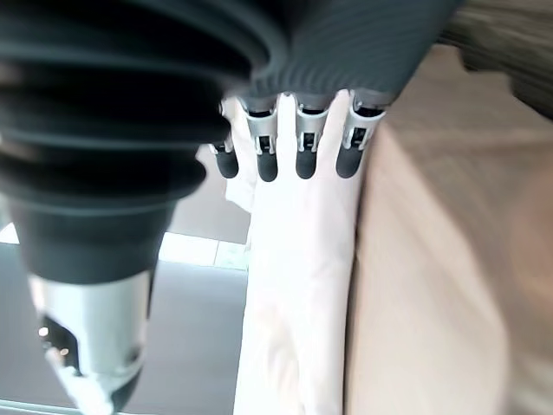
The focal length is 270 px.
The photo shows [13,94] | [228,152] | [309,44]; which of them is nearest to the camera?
[13,94]

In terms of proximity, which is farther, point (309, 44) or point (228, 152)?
point (228, 152)

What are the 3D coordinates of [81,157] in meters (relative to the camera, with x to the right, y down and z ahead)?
(-0.034, -0.009, 0.047)

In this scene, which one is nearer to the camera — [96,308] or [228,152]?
[96,308]

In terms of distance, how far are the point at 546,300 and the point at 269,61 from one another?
22.4cm

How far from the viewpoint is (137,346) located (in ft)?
0.25

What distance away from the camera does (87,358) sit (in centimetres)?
7.0

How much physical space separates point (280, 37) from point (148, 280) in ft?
0.21

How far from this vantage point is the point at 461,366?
0.581ft

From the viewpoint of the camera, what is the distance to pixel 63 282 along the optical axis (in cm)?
5.9

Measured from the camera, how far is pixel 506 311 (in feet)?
0.57

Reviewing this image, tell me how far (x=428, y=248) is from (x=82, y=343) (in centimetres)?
24.2

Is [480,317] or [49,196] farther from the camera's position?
[480,317]

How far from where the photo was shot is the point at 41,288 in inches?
2.38

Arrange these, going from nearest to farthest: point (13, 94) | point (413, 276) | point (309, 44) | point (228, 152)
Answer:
1. point (13, 94)
2. point (309, 44)
3. point (228, 152)
4. point (413, 276)

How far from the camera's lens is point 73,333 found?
0.07 m

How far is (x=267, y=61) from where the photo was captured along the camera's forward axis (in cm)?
6.2

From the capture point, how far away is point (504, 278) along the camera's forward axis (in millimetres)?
191

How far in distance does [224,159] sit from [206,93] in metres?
0.14

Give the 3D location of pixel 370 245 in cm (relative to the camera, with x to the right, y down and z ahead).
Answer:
(9.7, 3.9, 28.6)

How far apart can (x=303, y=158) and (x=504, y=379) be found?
0.584 feet

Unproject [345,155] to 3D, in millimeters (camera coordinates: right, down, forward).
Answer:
(44, -34, 180)
